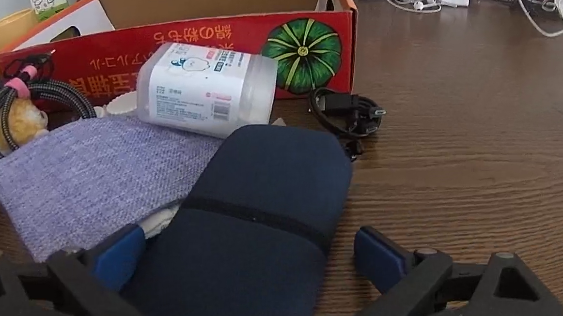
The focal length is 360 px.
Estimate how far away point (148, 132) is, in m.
0.222
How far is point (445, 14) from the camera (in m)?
0.450
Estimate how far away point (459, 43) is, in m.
0.357
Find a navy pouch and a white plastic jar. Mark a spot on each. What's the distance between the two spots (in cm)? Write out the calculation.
Navy pouch: at (239, 260), depth ≈ 12.7 cm
White plastic jar: at (211, 91), depth ≈ 20.5 cm
Difference across the image ≈ 7.5 cm
Depth difference = 20.5 - 12.7 = 7.8 cm
Total distance = √(difference across the image² + depth difference²) = √(7.5² + 7.8²) = 10.8 cm
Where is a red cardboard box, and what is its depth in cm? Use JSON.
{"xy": [295, 17], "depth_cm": 23.4}
